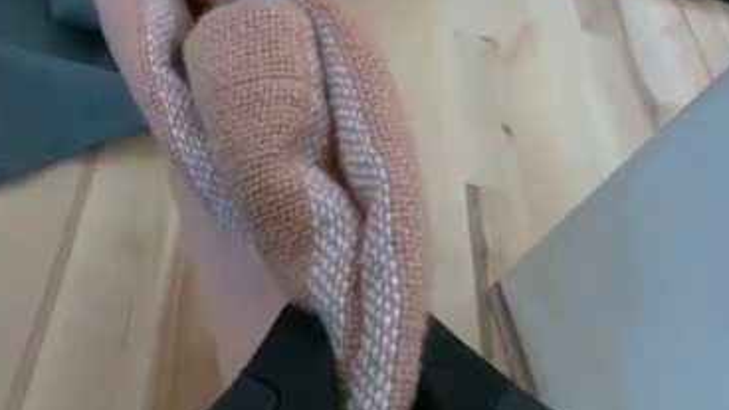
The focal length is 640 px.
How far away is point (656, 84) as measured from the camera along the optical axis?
569 millimetres

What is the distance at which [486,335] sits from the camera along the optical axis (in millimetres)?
367

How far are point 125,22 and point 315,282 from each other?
5.1cm

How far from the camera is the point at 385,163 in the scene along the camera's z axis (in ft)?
0.289

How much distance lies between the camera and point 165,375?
0.290 m

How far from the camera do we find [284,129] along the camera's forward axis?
0.087 m

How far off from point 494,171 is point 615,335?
0.548 ft

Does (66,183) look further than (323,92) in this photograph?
Yes

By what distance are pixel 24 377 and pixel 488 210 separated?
0.284 metres

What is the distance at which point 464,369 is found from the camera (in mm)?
79

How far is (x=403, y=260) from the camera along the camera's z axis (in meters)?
0.084

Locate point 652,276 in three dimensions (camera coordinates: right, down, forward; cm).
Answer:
(11.9, 3.0, 28.0)

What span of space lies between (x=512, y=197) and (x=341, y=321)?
36.8 centimetres

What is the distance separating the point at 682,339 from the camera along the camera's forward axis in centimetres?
26.7

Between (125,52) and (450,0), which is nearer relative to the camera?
(125,52)

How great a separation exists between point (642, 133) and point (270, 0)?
1.605ft

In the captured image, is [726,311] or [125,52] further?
[726,311]

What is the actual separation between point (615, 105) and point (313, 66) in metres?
0.490

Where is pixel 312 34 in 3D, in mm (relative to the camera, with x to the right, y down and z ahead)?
(-8, -24, 92)

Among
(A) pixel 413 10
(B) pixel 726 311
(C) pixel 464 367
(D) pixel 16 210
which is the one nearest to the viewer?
(C) pixel 464 367

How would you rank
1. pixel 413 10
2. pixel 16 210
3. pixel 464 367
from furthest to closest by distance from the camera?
pixel 413 10, pixel 16 210, pixel 464 367

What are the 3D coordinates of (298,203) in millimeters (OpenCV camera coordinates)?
(-9, 0, 86)

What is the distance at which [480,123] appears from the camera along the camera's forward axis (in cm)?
46.6
